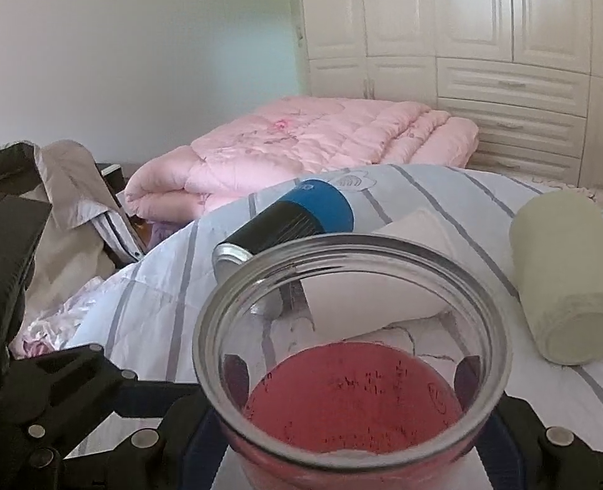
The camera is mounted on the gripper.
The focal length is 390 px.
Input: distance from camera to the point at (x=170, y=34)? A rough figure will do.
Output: 2.28 m from the camera.
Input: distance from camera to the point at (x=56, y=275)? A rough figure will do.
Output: 0.78 m from the camera.
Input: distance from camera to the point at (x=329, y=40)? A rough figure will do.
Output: 1.96 m from the camera.
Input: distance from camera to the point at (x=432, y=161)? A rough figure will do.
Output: 1.10 m from the camera.
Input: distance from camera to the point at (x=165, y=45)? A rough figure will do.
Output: 2.29 m from the camera.
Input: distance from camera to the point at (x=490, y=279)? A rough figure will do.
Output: 0.27 m from the camera.
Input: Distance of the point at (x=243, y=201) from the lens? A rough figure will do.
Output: Estimated at 0.45 m.
